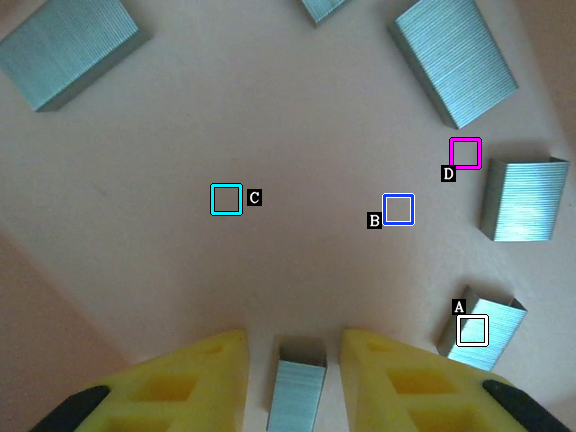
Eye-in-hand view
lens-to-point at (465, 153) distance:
7.3 cm
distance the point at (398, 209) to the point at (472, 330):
3.5 cm
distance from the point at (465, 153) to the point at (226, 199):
5.1 cm
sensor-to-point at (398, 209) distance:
7.8 cm
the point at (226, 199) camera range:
7.8 cm
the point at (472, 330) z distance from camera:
8.3 cm
